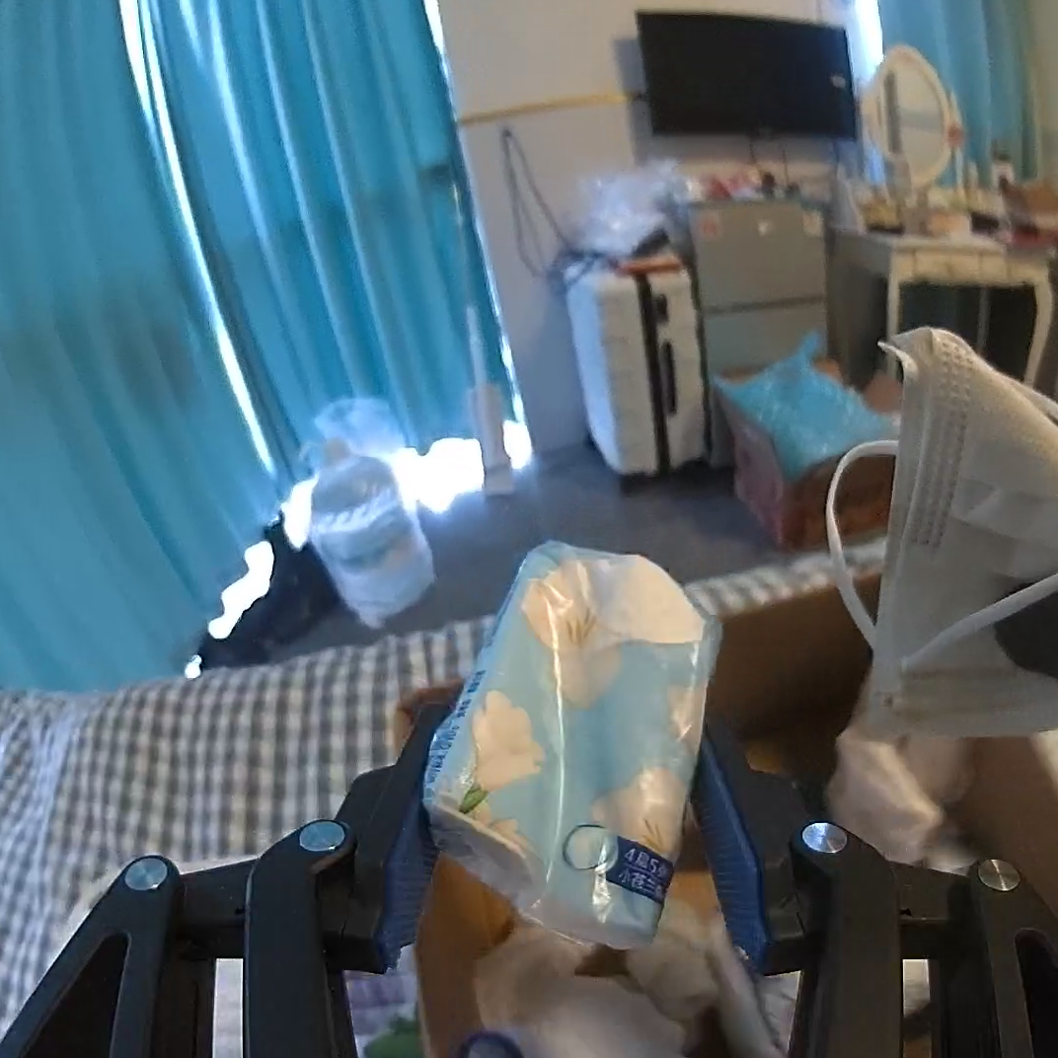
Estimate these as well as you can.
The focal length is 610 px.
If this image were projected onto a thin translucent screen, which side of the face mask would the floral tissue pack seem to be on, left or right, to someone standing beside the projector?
Left.
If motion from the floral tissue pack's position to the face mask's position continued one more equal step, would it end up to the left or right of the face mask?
Right.
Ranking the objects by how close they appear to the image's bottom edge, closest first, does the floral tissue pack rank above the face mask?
Yes.
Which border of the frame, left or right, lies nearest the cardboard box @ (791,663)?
Right.
